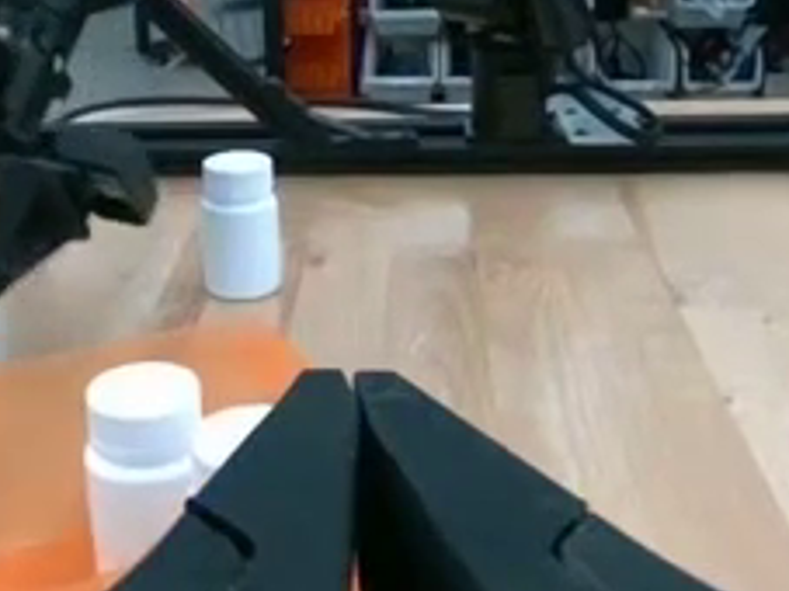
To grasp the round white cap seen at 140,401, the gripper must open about 3 cm.
